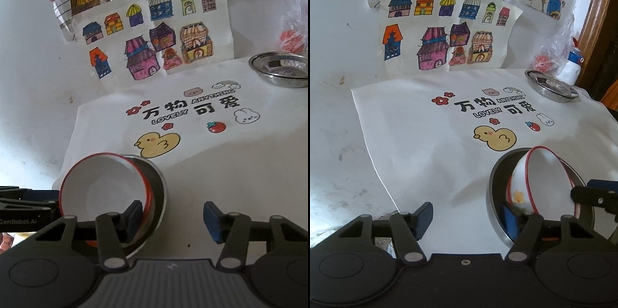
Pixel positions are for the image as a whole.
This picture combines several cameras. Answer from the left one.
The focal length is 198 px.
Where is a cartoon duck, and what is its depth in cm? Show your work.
Location: (157, 144)
Endpoints: (140, 148), (179, 135)
Span in pixels = sqrt((179 - 140)**2 + (148 - 135)**2) = 41 px
Actual span ~ 6.4 cm
Distance from the camera = focal length * actual span / span in pixels = 198 * 6.4 / 41 = 30.9 cm
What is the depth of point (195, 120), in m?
0.32
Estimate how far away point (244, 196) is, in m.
0.20
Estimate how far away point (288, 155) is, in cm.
22.3
